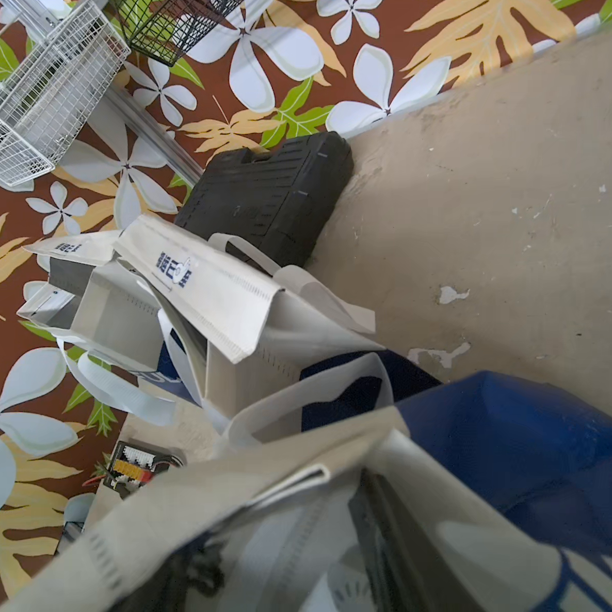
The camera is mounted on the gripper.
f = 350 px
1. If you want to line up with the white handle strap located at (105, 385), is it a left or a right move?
Left.
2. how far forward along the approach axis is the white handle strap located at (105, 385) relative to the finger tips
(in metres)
0.19 meters.
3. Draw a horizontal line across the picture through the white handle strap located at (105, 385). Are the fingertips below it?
Yes.
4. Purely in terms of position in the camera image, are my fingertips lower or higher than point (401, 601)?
Higher.
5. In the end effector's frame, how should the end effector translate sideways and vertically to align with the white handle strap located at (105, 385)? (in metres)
Left: 0.16 meters, down: 0.12 meters.
